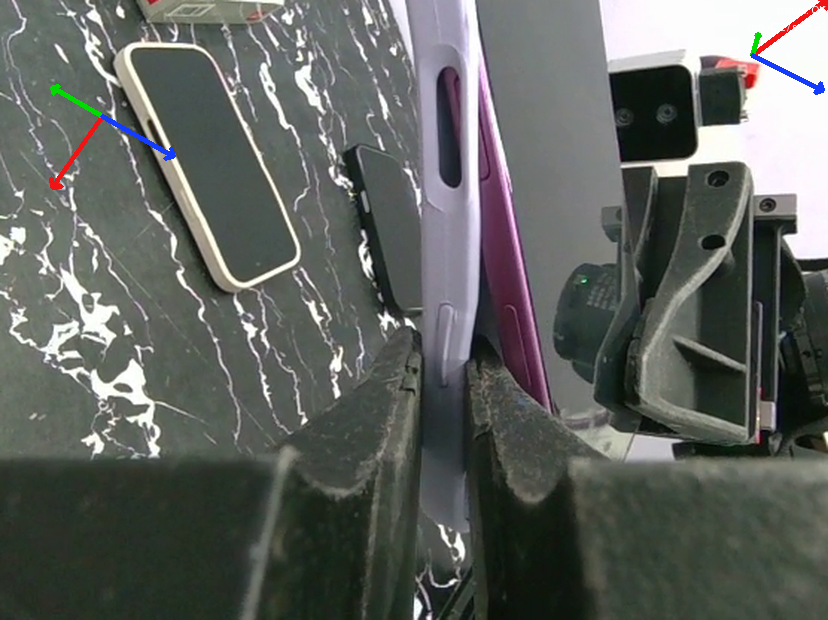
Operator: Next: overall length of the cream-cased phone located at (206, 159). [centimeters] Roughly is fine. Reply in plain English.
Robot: 15 centimeters, roughly.
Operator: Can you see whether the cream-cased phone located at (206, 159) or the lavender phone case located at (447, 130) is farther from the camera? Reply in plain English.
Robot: My answer is the cream-cased phone.
